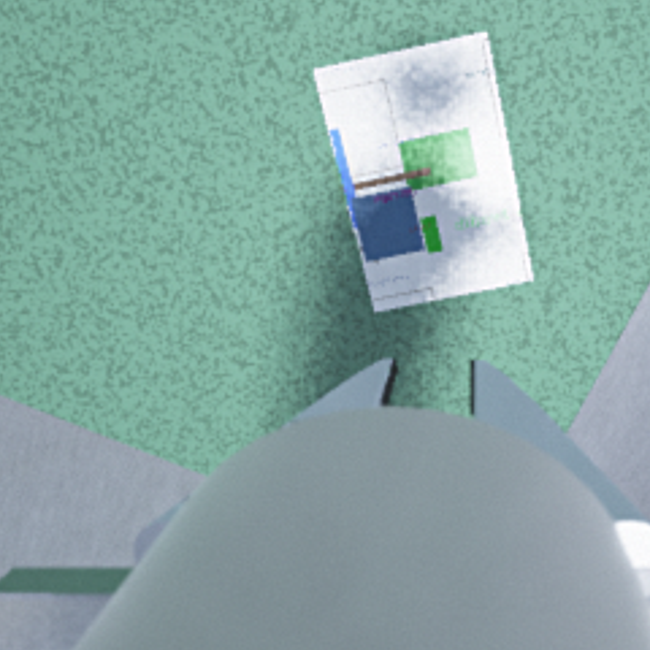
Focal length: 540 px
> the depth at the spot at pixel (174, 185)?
Roughly 48.9cm from the viewpoint.
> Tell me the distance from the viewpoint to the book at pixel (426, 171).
Roughly 42.0cm from the viewpoint.
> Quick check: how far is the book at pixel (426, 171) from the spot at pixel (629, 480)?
approx 108.0cm
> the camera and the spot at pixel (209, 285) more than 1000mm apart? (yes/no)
no
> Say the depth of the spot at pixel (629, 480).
That's 115.5cm.
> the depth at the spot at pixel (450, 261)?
The camera is 44.0cm from the spot at pixel (450, 261).
